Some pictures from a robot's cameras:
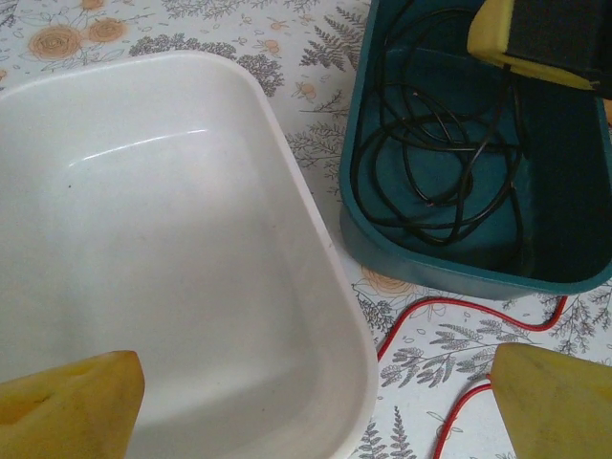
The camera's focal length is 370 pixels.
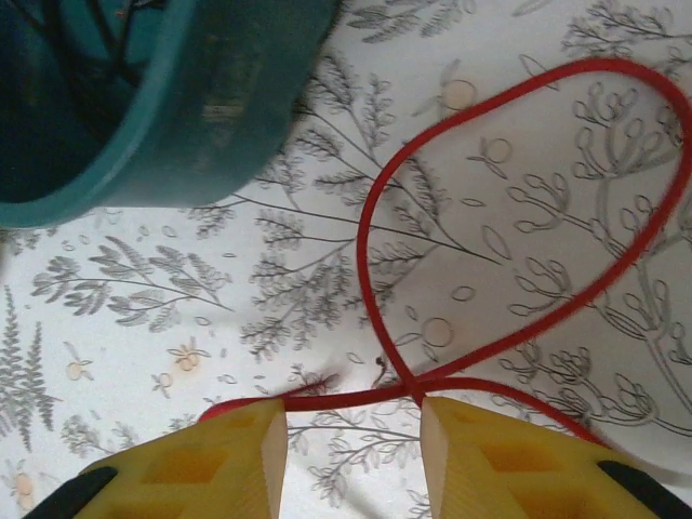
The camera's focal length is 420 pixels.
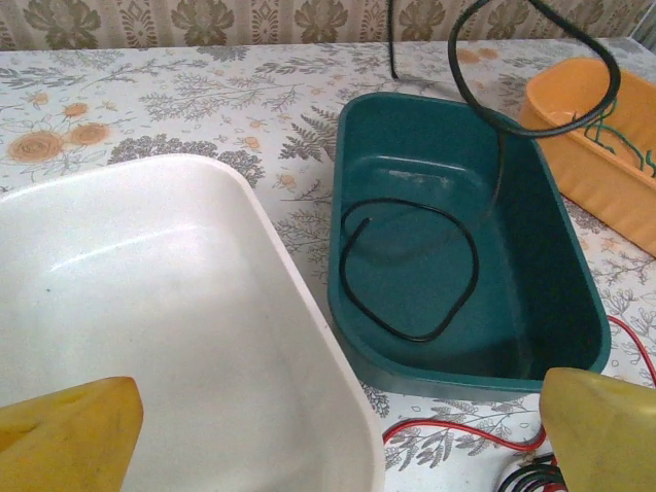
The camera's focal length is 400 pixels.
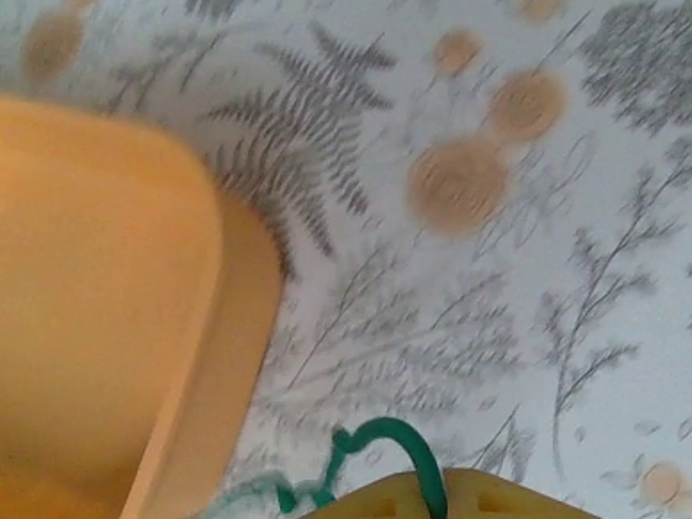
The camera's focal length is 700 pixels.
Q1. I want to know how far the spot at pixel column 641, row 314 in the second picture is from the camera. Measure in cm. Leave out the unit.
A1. 10.6

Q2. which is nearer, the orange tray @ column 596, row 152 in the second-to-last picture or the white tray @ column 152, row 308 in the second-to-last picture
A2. white tray

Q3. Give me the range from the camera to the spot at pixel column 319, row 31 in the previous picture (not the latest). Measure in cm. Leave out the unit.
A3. 50.6

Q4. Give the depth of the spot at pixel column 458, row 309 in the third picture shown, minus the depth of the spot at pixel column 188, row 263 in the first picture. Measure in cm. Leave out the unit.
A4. 5.4

